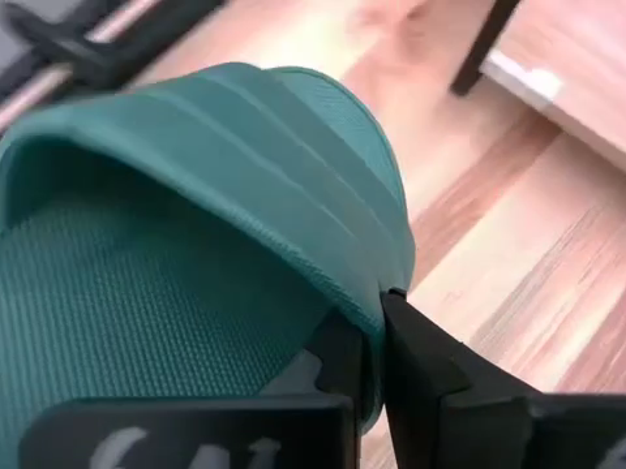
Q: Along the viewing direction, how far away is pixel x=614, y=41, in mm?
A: 240 mm
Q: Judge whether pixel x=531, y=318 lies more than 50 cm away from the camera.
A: no
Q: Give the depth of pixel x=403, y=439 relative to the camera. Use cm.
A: 7.5 cm
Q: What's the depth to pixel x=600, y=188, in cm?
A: 26.6 cm
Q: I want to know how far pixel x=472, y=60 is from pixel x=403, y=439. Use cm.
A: 22.9 cm
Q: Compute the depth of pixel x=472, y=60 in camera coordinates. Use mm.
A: 241 mm
